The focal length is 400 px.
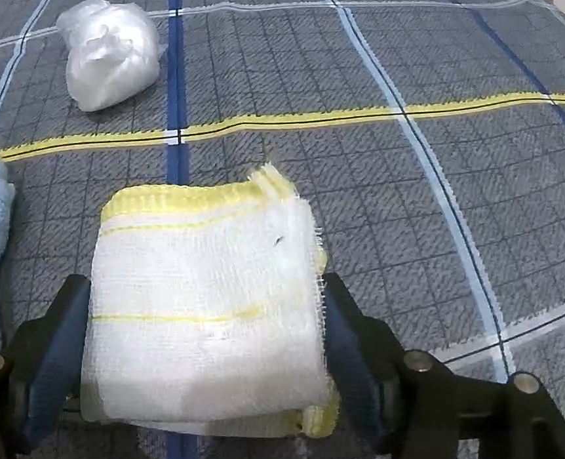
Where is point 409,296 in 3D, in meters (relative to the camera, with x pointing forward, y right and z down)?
(0.130, 0.043, 0.023)

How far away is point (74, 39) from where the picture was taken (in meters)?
0.155

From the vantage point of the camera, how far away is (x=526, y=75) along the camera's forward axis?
0.201 meters

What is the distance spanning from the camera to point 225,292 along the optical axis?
0.101m

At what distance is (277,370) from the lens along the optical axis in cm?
9.3

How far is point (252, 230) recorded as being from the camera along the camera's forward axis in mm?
107

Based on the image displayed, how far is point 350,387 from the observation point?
87mm

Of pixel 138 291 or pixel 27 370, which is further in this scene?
pixel 138 291

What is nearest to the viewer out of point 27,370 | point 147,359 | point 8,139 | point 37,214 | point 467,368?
point 27,370

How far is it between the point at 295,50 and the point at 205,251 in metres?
0.142

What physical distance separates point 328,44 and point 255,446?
194 millimetres

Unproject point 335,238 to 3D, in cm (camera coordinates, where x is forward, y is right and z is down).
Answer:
(14.1, 1.9, 0.3)

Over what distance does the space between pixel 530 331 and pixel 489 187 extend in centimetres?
6.3

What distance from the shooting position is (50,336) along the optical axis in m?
0.080

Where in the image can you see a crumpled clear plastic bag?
(109,54)

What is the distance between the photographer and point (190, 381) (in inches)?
3.55

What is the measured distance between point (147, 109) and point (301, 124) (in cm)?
7.0

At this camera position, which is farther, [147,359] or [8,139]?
[8,139]
